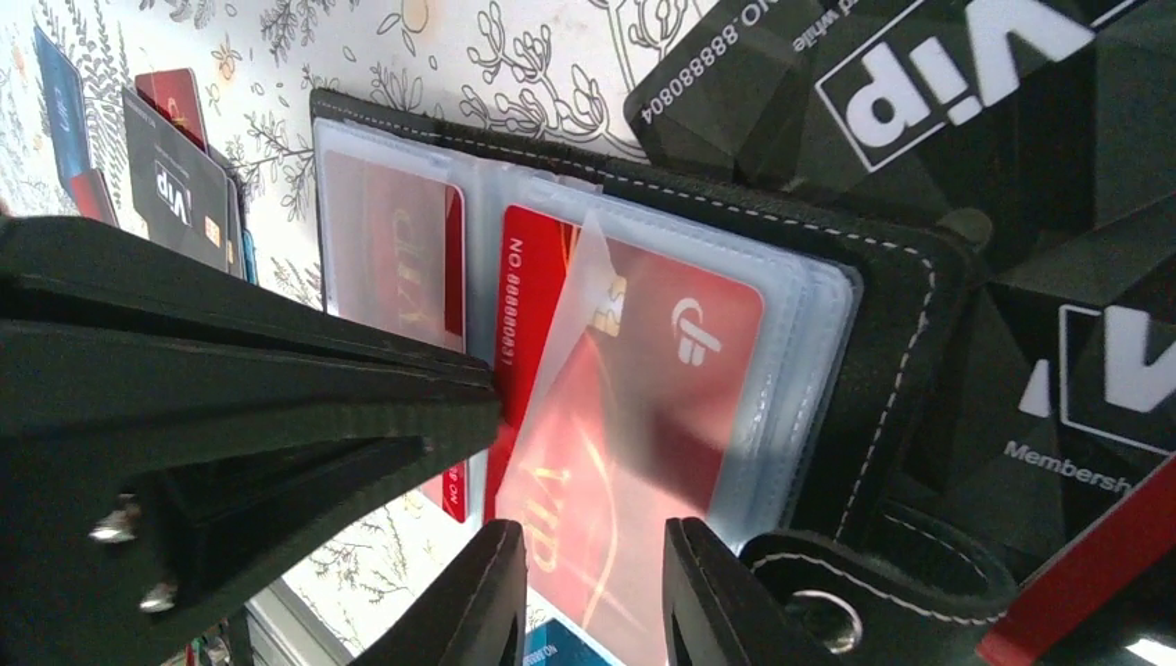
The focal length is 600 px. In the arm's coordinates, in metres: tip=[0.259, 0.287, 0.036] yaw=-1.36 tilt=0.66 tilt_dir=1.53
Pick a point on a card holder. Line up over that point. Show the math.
Card holder: pixel (913, 262)
Where the gripper would land: (656, 506)
Error right in the picture ≈ 0.035 m
Error up in the picture ≈ 0.047 m
Picture right, in the arm's axes = (cos(yaw), sin(yaw)) = (cos(-1.36), sin(-1.36)) = (0.209, -0.978)
Picture up, in the arm's axes = (-sin(yaw), cos(yaw)) = (0.978, 0.209)
Move = error right × picture right + error up × picture up = 0.035 × (0.209, -0.978) + 0.047 × (0.978, 0.209) = (0.053, -0.024) m
Target = tip + move = (0.259, 0.287) + (0.053, -0.024) = (0.312, 0.263) m
Distance to move = √(0.053² + (-0.024)²) = 0.058 m
Lined up to begin with (within 0.02 m)? 0.058 ≥ 0.02, so no
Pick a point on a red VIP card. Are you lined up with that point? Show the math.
Red VIP card: pixel (615, 465)
Where the gripper would land: (656, 506)
Error right in the picture ≈ -0.009 m
Error up in the picture ≈ 0.006 m
Picture right, in the arm's axes = (cos(yaw), sin(yaw)) = (cos(-1.36), sin(-1.36)) = (0.209, -0.978)
Picture up, in the arm's axes = (-sin(yaw), cos(yaw)) = (0.978, 0.209)
Move = error right × picture right + error up × picture up = -0.009 × (0.209, -0.978) + 0.006 × (0.978, 0.209) = (0.004, 0.010) m
Target = tip + move = (0.259, 0.287) + (0.004, 0.010) = (0.263, 0.297) m
Distance to move = √(0.004² + 0.010²) = 0.011 m
Lined up (within 0.02 m)? 0.011 < 0.02, so yes
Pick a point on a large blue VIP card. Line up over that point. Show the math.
Large blue VIP card: pixel (58, 72)
Where the gripper would land: (656, 506)
Error right in the picture ≈ -0.340 m
Error up in the picture ≈ 0.107 m
Picture right, in the arm's axes = (cos(yaw), sin(yaw)) = (cos(-1.36), sin(-1.36)) = (0.209, -0.978)
Picture up, in the arm's axes = (-sin(yaw), cos(yaw)) = (0.978, 0.209)
Move = error right × picture right + error up × picture up = -0.340 × (0.209, -0.978) + 0.107 × (0.978, 0.209) = (0.034, 0.355) m
Target = tip + move = (0.259, 0.287) + (0.034, 0.355) = (0.293, 0.642) m
Distance to move = √(0.034² + 0.355²) = 0.357 m
Lined up to begin with (within 0.02 m)? 0.357 ≥ 0.02, so no
